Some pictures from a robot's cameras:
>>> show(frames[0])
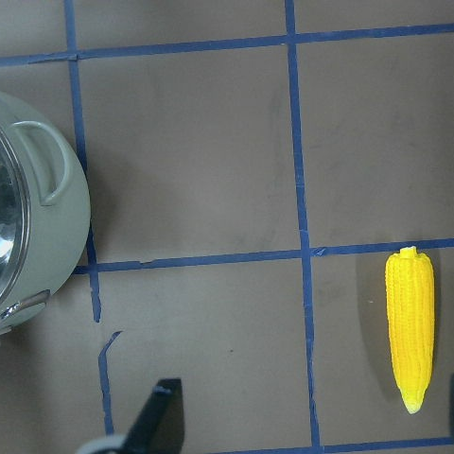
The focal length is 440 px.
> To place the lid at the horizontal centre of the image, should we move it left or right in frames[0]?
right
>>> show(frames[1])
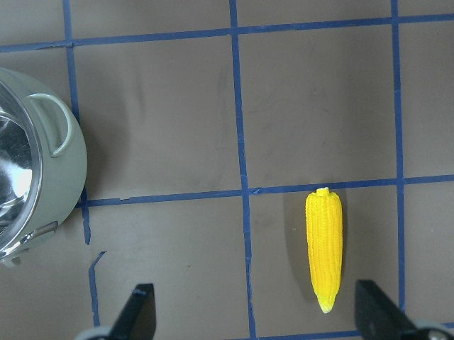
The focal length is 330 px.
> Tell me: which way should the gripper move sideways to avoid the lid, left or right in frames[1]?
right
